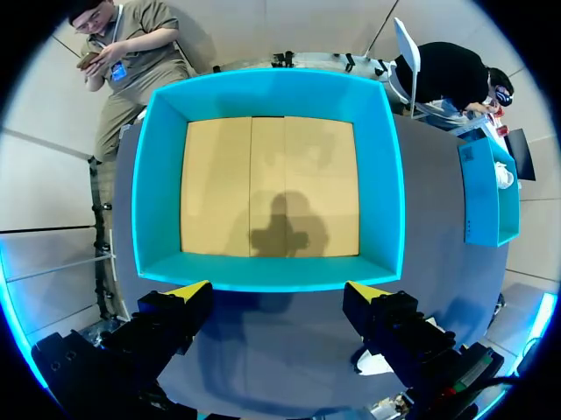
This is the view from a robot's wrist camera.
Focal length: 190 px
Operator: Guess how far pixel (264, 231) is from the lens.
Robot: approximately 13.3 inches
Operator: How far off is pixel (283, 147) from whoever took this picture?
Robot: approximately 13.3 inches
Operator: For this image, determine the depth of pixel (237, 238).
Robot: approximately 13.3 inches
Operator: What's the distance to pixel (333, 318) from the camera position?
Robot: approximately 13.6 inches
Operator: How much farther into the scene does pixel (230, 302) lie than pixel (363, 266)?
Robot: approximately 3.2 inches
